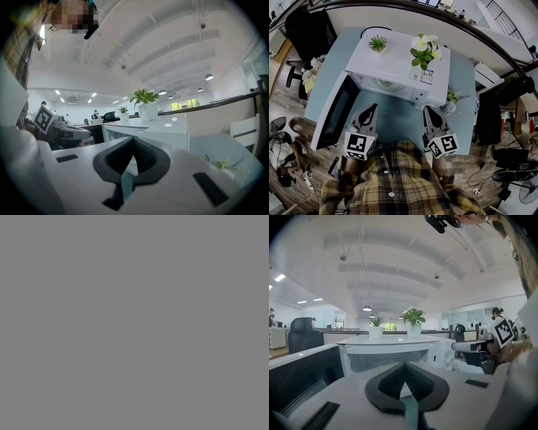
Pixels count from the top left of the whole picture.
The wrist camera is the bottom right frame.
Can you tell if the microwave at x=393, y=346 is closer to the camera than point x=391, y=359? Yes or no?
Yes.

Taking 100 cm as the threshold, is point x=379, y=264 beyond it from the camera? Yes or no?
Yes.

